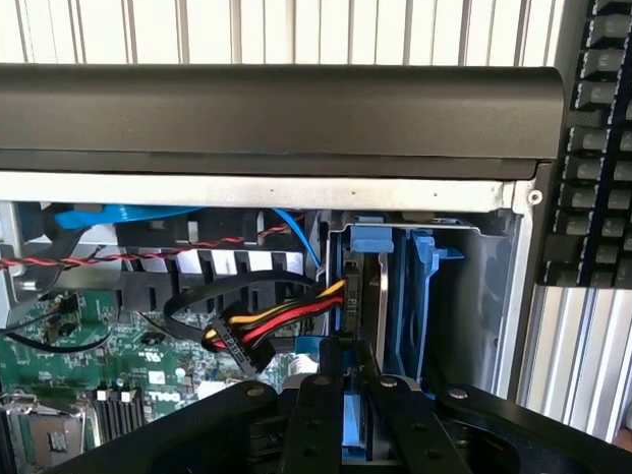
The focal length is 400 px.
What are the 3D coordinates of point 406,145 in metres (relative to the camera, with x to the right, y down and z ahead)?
(0.030, -0.030, 0.134)

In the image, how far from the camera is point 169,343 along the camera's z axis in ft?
1.078

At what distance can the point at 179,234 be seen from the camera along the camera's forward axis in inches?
8.22

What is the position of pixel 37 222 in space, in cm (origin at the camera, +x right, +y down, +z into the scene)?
(-12.0, -0.6, 17.1)

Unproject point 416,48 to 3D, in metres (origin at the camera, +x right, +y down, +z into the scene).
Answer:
(0.073, -0.137, 0.291)

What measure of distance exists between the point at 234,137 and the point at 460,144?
0.076 meters

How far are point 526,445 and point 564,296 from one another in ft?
0.941

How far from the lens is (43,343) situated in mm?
316

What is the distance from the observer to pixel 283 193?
0.141 m

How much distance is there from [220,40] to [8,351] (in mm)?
314

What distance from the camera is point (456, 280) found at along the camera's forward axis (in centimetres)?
21.0

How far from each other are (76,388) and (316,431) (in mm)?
349

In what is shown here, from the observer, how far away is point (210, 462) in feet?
0.285

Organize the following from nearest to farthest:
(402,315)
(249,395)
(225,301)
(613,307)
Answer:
(249,395) < (402,315) < (225,301) < (613,307)

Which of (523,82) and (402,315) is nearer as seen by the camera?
(523,82)

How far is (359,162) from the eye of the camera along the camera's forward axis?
137mm

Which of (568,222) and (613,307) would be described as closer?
(568,222)

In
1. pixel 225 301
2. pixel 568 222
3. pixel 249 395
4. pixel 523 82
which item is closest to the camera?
pixel 249 395

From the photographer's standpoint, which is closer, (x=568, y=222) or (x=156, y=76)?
(x=156, y=76)

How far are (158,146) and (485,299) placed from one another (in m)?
0.150

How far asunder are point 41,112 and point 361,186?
114 millimetres

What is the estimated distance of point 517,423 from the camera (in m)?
0.088

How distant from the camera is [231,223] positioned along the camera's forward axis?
209 millimetres
